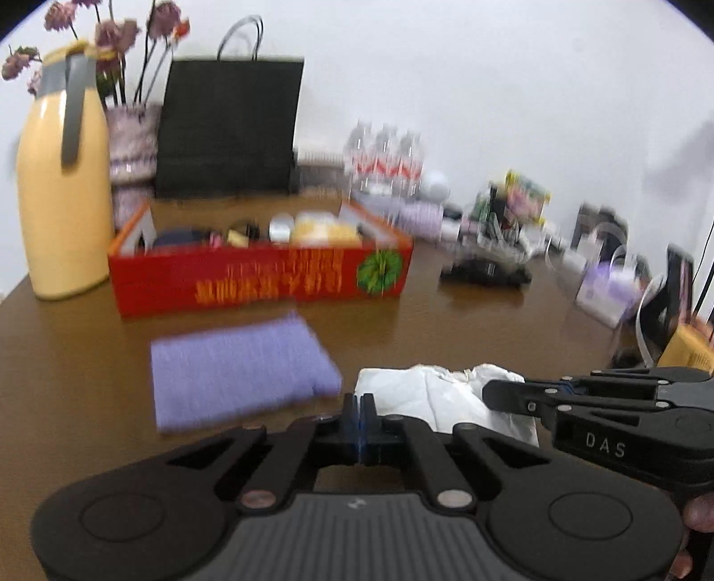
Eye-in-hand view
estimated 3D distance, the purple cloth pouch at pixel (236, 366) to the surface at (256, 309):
9.5 centimeters
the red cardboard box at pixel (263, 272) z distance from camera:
31.9 centimeters
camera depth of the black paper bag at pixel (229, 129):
51.9 centimeters
